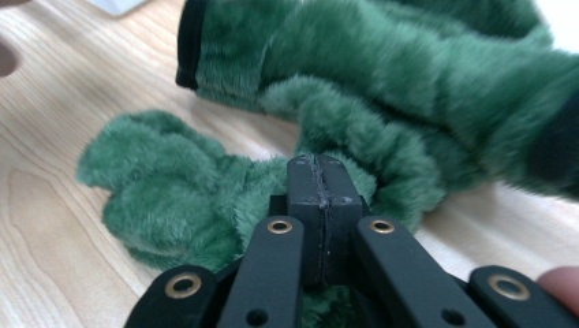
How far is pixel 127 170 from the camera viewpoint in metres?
0.11

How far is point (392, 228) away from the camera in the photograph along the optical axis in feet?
0.23

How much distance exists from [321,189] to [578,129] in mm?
61

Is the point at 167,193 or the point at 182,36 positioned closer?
the point at 167,193

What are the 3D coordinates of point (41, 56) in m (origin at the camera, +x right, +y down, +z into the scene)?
(-0.177, -0.077, 0.211)

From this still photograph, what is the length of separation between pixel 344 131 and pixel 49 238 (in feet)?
0.47

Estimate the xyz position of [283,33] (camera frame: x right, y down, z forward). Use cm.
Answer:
(-0.3, -6.1, 13.8)

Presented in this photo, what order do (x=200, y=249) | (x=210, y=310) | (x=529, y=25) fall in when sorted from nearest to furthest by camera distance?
1. (x=210, y=310)
2. (x=200, y=249)
3. (x=529, y=25)

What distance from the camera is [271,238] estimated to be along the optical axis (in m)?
0.07

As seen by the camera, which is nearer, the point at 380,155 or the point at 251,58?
the point at 380,155

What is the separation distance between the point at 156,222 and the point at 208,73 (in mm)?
89

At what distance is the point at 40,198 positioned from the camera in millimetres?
149

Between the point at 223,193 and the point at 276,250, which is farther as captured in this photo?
the point at 223,193

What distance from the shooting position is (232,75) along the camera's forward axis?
0.15 m

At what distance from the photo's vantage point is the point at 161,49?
0.20 m

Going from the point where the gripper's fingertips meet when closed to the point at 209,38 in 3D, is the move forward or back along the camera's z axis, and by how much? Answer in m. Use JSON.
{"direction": "forward", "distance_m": 0.034}

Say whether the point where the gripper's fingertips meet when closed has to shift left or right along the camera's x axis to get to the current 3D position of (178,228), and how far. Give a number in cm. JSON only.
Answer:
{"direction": "left", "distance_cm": 4.5}

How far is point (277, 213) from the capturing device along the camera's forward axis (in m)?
0.09

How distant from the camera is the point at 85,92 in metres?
0.19

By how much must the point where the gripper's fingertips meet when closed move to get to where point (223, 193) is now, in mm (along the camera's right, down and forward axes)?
(-34, 5, 2)

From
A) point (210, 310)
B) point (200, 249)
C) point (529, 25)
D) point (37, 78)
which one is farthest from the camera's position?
point (37, 78)

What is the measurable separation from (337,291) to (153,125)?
0.10 m

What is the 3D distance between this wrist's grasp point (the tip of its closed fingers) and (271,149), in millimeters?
48

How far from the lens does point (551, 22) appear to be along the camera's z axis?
19.1 cm

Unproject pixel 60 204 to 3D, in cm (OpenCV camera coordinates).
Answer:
(-11.3, 2.0, 14.6)

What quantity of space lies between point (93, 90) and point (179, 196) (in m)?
0.13

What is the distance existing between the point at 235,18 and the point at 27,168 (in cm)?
13.8
